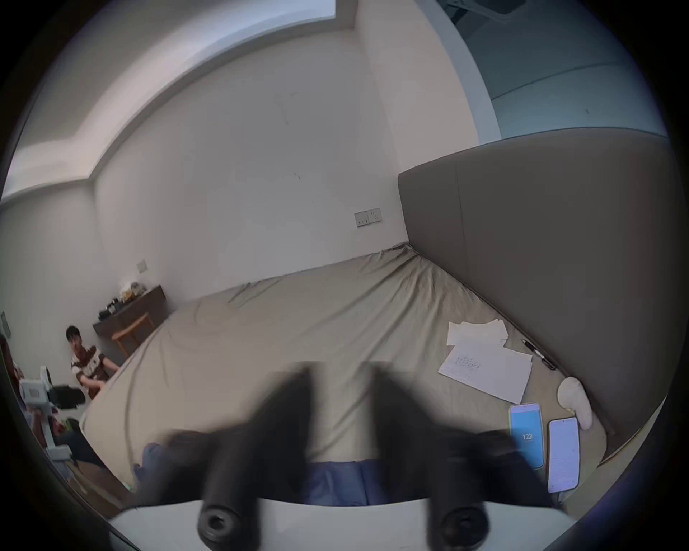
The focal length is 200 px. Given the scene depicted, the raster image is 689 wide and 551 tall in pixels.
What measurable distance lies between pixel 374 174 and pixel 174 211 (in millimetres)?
1592

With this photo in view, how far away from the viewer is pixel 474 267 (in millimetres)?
608

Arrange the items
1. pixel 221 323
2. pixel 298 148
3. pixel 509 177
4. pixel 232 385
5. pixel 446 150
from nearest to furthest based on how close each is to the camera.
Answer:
pixel 509 177, pixel 232 385, pixel 446 150, pixel 221 323, pixel 298 148

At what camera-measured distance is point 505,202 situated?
0.37 m

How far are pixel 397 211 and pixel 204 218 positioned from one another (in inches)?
56.22

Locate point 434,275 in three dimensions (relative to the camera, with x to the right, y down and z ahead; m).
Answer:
(0.413, -0.003, 0.875)

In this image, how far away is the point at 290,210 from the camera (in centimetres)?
129.7

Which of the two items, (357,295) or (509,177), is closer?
(509,177)

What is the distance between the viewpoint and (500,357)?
14.86 inches

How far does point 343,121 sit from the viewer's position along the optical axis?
3.587ft

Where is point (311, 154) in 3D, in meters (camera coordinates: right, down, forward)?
(-0.215, -0.799, 1.169)

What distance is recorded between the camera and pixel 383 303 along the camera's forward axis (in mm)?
778

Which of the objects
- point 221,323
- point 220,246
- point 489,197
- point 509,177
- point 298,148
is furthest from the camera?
point 220,246

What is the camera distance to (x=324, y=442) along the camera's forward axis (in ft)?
1.07

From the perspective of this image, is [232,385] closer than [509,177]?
No

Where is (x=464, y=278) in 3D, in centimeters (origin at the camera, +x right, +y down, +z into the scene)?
(46.1, 1.0, 69.8)

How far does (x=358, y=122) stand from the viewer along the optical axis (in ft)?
3.59

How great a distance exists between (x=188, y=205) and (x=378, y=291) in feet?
5.06

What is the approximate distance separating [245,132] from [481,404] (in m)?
1.76

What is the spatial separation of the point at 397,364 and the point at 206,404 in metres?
0.59

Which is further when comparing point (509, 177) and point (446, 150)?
point (446, 150)

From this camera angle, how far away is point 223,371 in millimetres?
591

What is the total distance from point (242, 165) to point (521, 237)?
1.54 meters
